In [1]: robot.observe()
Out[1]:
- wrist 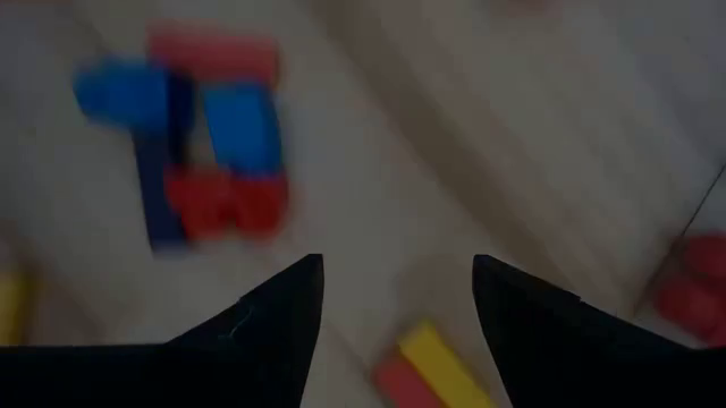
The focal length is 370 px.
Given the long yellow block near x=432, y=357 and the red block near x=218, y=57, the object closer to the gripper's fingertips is the long yellow block.
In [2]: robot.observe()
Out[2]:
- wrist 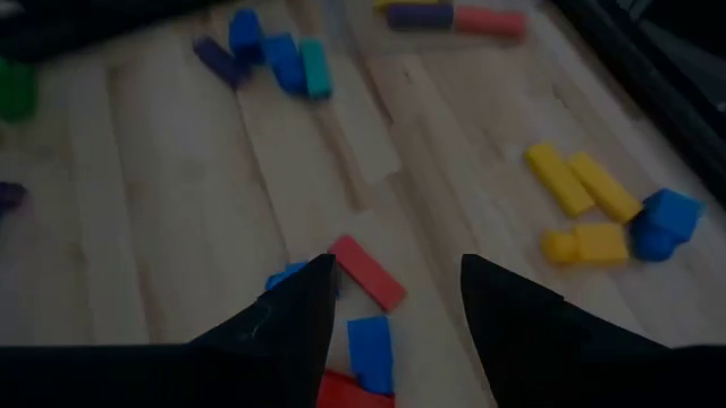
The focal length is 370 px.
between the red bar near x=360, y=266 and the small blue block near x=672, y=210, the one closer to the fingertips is the red bar.
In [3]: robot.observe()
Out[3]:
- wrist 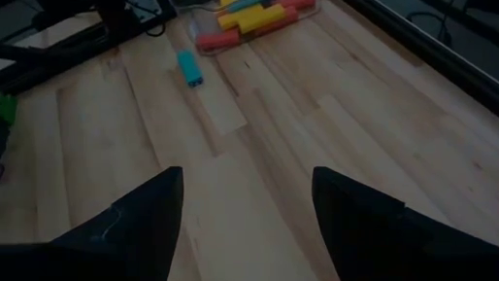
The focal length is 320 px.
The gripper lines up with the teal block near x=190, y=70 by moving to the left.
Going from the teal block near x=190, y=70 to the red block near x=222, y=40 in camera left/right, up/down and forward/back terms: 5.2 cm to the right, 5.4 cm up and 1.9 cm forward.
